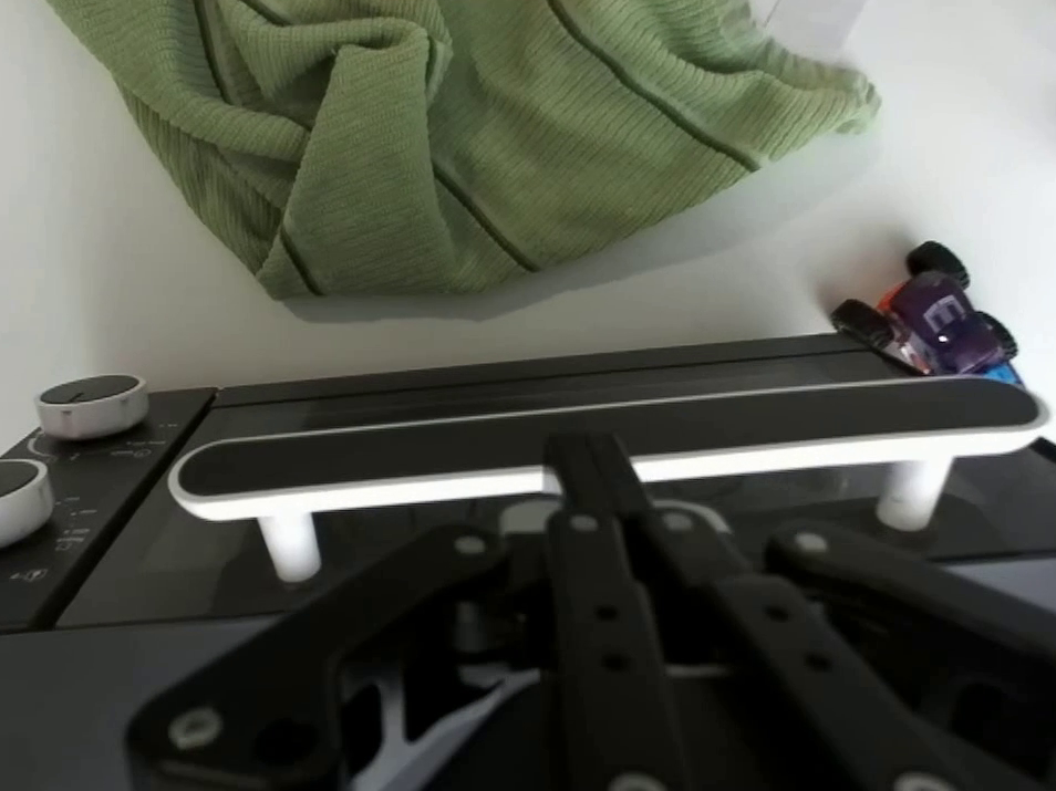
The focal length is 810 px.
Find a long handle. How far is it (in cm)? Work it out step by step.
Pixel: (389, 458)
Opposite edges: (193, 514), (1029, 444)
Size in the image = sqrt((1029 - 193)^2 + (514 - 444)^2) = 839 px
Physical size: about 18.9 cm
Depth = focal length * physical size / size in the image = 810 * 18.9 / 839 = 18.2 cm
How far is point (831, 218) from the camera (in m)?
0.374
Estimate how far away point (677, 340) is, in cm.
38.9
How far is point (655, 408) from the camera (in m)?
0.197
